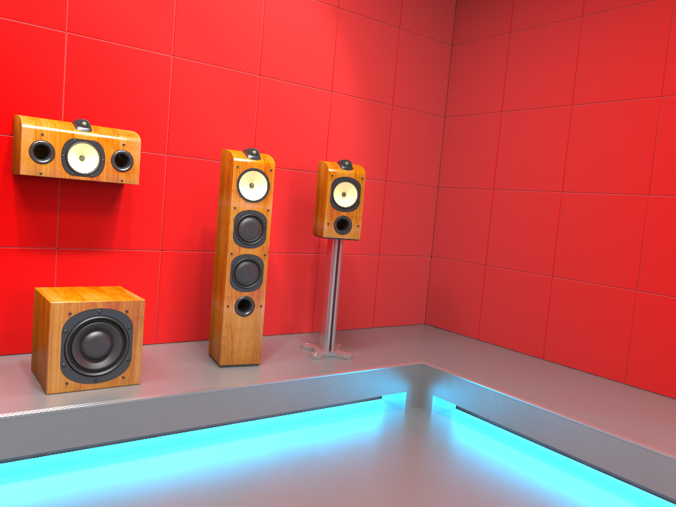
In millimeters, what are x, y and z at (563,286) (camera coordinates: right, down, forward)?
(1310, 190, 3402)

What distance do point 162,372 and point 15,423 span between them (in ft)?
2.27

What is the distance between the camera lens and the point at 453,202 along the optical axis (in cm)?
409

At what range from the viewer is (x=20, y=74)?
260 cm

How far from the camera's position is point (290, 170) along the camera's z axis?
348 centimetres

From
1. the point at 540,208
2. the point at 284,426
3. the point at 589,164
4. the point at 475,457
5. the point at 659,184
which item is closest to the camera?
the point at 475,457

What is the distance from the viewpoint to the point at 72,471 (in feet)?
7.15

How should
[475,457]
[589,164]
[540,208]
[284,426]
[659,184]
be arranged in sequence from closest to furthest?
[475,457]
[284,426]
[659,184]
[589,164]
[540,208]

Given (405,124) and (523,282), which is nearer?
(523,282)

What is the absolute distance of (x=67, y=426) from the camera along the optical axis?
213 cm

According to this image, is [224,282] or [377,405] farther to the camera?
[377,405]

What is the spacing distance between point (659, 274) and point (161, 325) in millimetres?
2589

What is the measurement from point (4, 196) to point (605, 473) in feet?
9.59

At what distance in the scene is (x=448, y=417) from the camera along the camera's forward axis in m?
3.09

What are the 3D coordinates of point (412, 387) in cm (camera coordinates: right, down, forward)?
(41, 72, 317)

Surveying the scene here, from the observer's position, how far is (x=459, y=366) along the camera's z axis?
126 inches

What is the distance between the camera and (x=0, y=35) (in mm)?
2536

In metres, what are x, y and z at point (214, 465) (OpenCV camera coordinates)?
(-0.49, 0.84, 2.32)

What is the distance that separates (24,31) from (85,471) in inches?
74.5

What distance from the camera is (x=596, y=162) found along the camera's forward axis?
10.7ft

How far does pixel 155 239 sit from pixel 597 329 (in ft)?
8.00

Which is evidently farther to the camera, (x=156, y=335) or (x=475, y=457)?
(x=156, y=335)

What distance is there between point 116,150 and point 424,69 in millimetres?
2238
